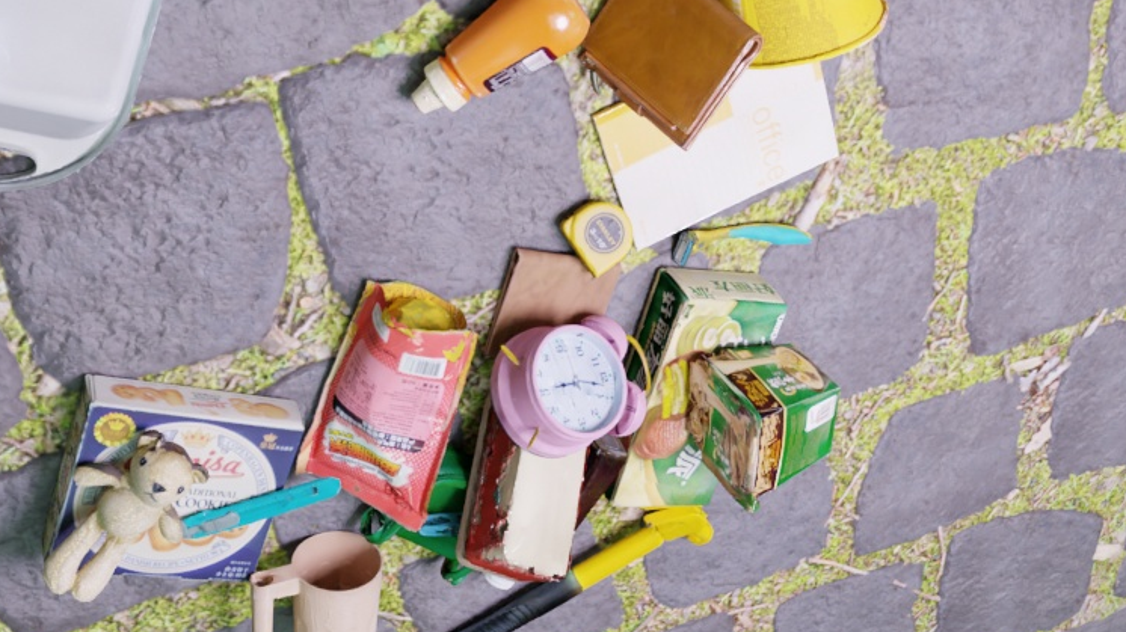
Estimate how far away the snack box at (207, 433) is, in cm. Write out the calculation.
Edges: (65, 453), (286, 482)
Physical size parallel to the image plane: about 19.3 cm
Size in the image = sqrt((286 - 65)^2 + (482 - 453)^2) = 223 px
Focal length: about 1390 px
Depth = focal length * physical size / size in the image = 1390 * 19.3 / 223 = 120.3 cm
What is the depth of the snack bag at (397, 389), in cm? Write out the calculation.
Edges: (433, 292), (357, 497)
Physical size parallel to the image plane: about 19.0 cm
Size in the image = sqrt((433 - 357)^2 + (497 - 292)^2) = 219 px
Depth = focal length * physical size / size in the image = 1390 * 19.0 / 219 = 120.6 cm
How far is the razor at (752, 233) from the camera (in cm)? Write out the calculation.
Edges: (671, 257), (809, 233)
Physical size parallel to the image plane: about 12.8 cm
Size in the image = sqrt((809 - 671)^2 + (257 - 233)^2) = 140 px
Depth = focal length * physical size / size in the image = 1390 * 12.8 / 140 = 127.1 cm
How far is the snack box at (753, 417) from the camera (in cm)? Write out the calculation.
Edges: (752, 345), (752, 510)
Physical size parallel to the image plane: about 15.0 cm
Size in the image = 510 - 345 = 165 px
Depth = focal length * physical size / size in the image = 1390 * 15.0 / 165 = 126.4 cm
